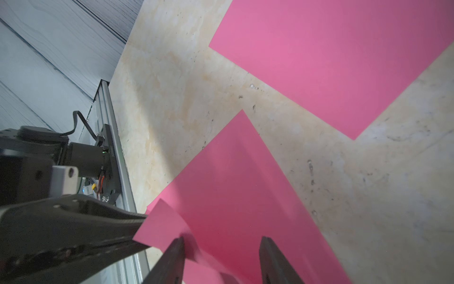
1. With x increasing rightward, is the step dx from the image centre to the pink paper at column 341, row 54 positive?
Yes.
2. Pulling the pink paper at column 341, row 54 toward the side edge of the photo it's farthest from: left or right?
Left.
